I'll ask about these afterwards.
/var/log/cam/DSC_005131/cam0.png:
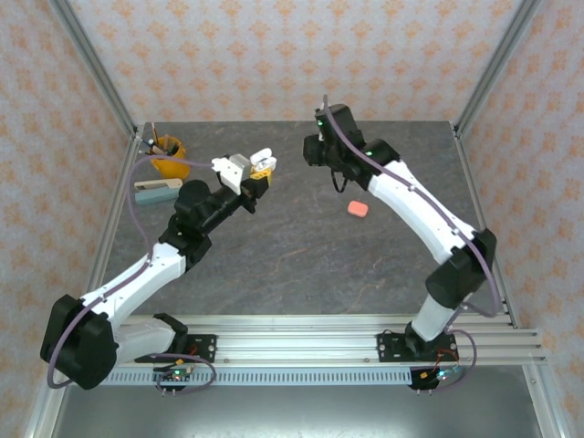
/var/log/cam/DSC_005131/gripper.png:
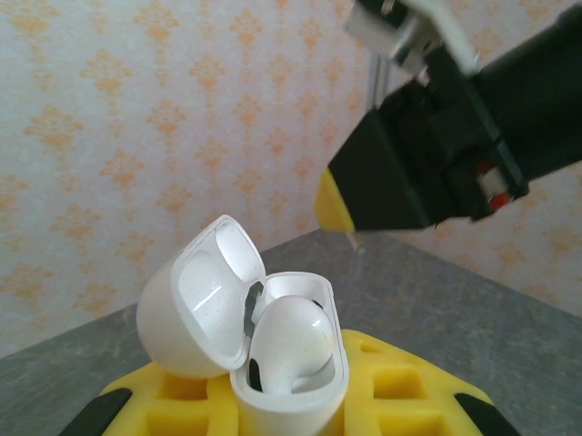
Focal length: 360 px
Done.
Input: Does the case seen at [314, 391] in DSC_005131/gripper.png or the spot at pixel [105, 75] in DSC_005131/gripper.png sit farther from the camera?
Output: The spot at pixel [105, 75] in DSC_005131/gripper.png
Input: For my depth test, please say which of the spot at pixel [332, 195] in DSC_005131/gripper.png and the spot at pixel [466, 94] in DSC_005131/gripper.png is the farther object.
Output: The spot at pixel [332, 195] in DSC_005131/gripper.png
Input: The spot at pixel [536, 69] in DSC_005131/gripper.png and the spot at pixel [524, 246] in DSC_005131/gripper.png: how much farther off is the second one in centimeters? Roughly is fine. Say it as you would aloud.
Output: Fifty-four centimetres
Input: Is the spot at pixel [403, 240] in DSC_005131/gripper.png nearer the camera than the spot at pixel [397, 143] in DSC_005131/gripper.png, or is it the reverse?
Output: The spot at pixel [397, 143] in DSC_005131/gripper.png
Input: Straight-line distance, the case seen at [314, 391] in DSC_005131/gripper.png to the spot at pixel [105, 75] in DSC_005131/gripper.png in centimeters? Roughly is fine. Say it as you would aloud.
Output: Forty-nine centimetres
